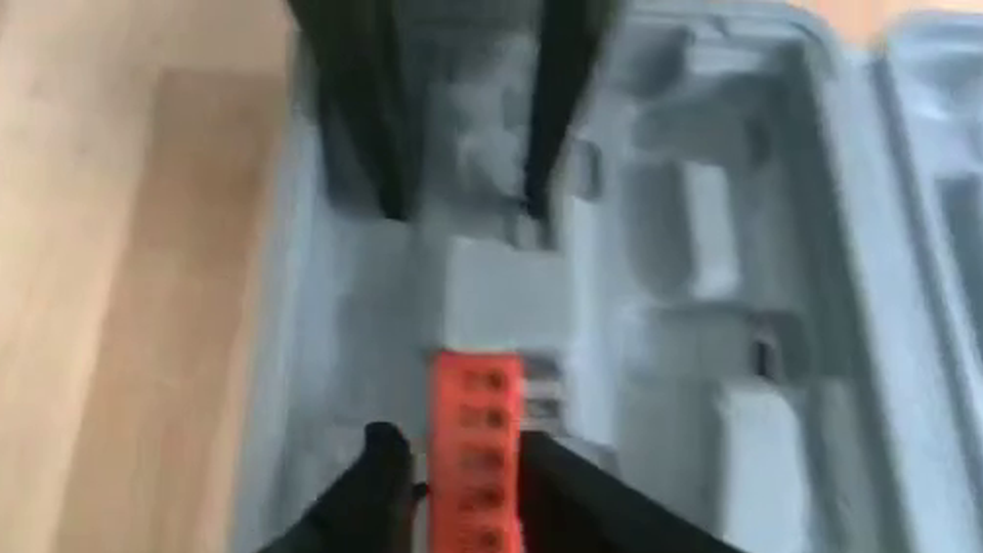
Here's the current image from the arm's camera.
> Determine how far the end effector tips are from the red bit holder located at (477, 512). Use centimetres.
0.9 cm
